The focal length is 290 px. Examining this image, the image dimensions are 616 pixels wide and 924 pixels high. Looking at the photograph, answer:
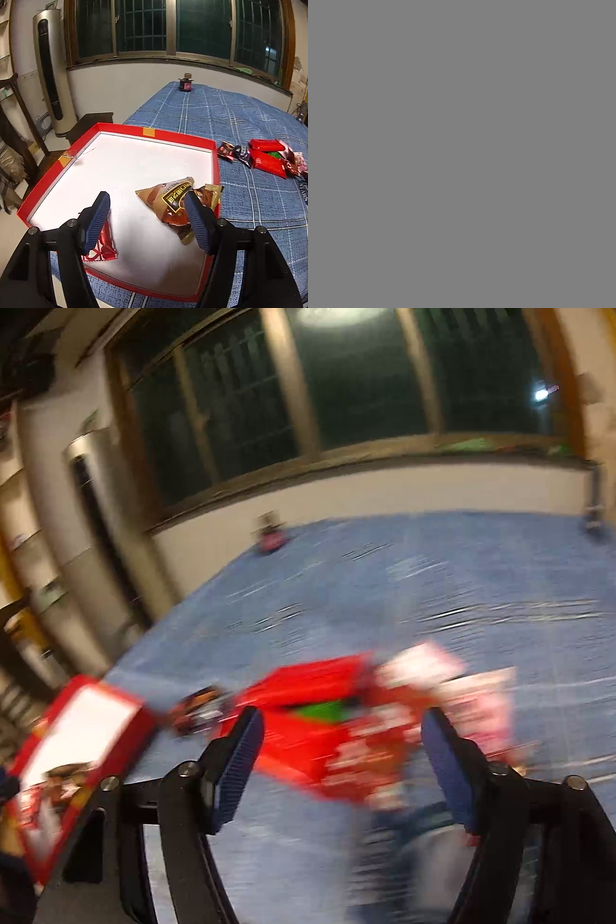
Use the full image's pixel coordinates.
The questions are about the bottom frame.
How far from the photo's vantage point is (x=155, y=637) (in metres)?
0.46

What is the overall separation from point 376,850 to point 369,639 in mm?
189

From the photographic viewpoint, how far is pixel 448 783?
2.79 inches

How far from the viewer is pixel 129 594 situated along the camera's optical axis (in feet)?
5.57

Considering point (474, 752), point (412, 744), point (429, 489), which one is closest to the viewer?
point (474, 752)

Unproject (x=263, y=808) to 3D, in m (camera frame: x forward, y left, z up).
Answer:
(0.178, 0.037, -0.139)

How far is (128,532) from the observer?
5.268 feet

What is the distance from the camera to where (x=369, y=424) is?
3.735ft

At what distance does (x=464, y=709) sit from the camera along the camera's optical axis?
176mm

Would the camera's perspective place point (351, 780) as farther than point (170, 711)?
No

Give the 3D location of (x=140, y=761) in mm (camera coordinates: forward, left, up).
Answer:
(241, 182, -147)

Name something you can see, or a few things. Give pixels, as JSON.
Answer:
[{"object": "tray", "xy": [82, 735]}]

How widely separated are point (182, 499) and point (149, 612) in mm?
788

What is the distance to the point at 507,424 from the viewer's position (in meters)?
0.84

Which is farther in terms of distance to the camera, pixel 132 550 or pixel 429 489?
pixel 132 550

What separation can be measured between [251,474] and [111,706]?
1.56m

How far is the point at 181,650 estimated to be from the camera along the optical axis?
0.40 m
